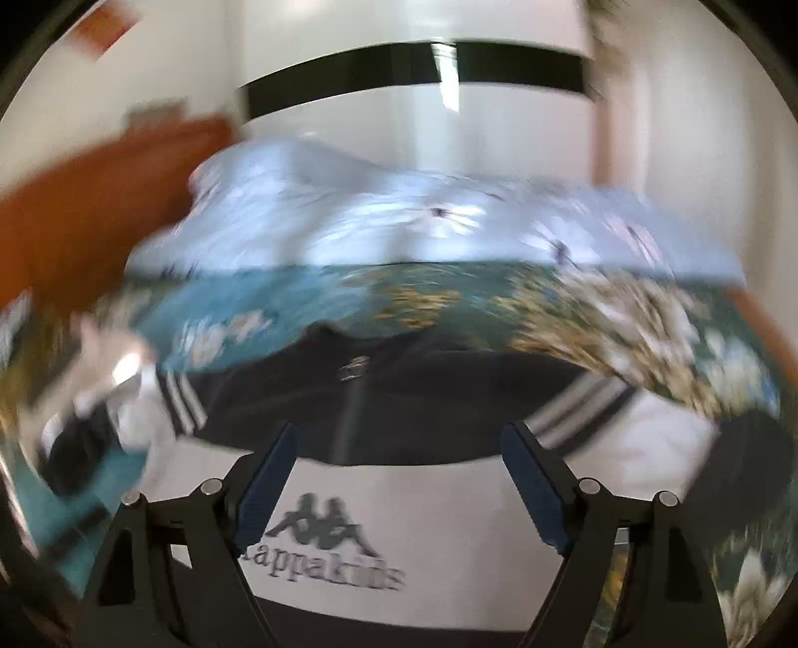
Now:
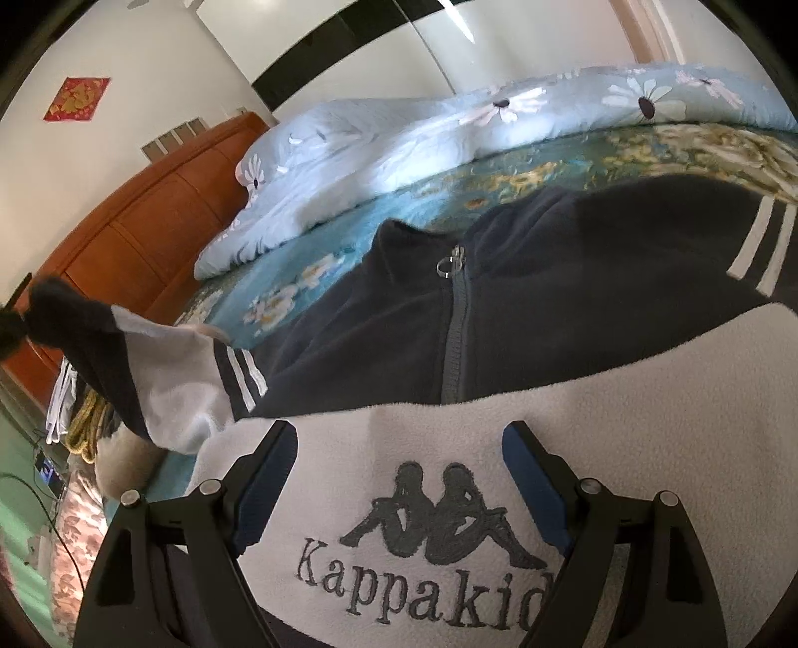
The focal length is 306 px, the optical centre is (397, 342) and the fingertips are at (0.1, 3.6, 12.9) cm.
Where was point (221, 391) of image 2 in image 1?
[162, 409]
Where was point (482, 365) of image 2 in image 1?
[359, 445]
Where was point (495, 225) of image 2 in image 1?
[387, 351]
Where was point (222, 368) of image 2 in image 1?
[164, 395]
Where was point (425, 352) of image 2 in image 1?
[326, 429]
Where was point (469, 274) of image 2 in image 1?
[363, 382]
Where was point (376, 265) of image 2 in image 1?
[301, 357]
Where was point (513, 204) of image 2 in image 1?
[405, 337]
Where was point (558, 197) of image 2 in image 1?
[438, 344]
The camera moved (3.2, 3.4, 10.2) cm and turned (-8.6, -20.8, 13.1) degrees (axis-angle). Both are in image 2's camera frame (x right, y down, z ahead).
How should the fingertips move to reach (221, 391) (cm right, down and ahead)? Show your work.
In image 1: (162, 409)
Lens distortion: too large to triangulate
Estimated depth ≈ 24.8 cm
Right of the camera ≈ -16.4 cm
Down from the camera ≈ 4.5 cm
Offset = (right, down, depth) − fingertips = (-16.4, 4.5, 24.8) − (0.1, 3.6, 12.9) = (-16.5, 0.9, 11.9) cm
Is that point where the fingertips would close? no
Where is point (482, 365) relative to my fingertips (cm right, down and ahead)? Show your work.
In image 1: (359, 445)
Lens distortion: too large to triangulate
Estimated depth ≈ 14.6 cm
Right of the camera = (x − centre x) × depth / focal length = (482 − 397) × 14.6 / 306 = 4.1 cm
Down from the camera = (y − centre y) × depth / focal length = (365 − 342) × 14.6 / 306 = 1.1 cm
Offset = (right, down, depth) − fingertips = (4.1, 1.1, 14.6) − (0.1, 3.6, 12.9) = (4.0, -2.5, 1.7) cm
Is that point where the fingertips would close? no
